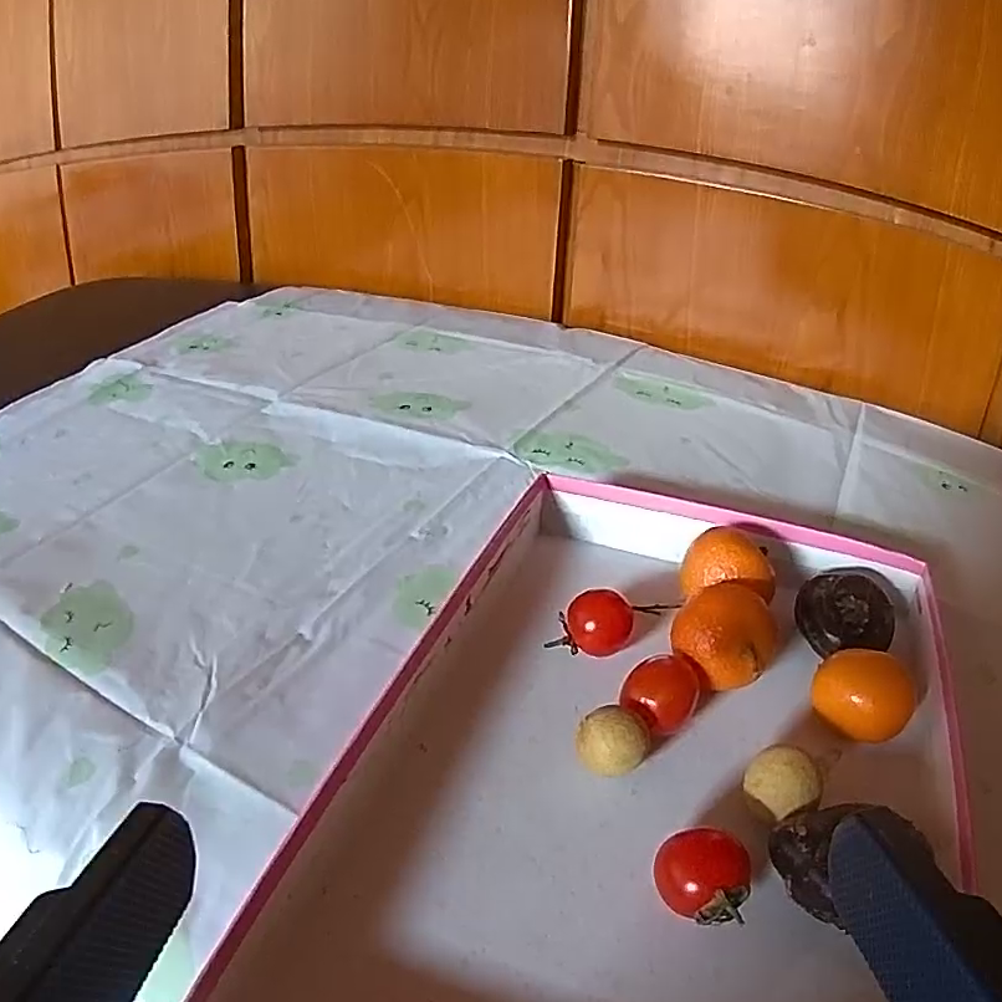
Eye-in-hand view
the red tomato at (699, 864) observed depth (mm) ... 196
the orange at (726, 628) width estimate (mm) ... 37
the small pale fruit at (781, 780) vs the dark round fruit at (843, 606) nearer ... small pale fruit
